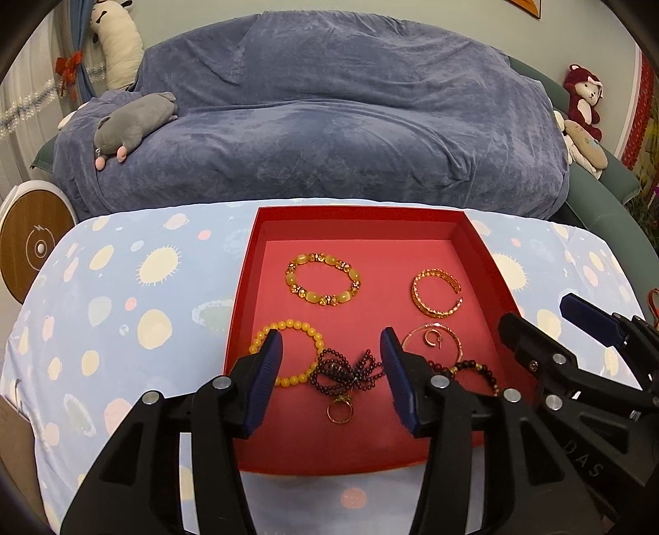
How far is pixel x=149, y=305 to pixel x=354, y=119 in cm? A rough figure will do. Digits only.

77

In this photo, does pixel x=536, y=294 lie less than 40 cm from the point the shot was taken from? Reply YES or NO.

YES

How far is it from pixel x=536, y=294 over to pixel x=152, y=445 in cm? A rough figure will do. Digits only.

38

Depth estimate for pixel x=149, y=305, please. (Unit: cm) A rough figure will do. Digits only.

23

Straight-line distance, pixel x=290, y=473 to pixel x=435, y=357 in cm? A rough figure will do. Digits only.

16

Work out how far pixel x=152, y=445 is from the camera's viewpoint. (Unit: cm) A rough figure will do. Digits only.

4

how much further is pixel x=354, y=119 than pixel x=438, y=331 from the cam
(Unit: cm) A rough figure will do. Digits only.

50

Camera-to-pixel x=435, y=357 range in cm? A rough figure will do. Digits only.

20

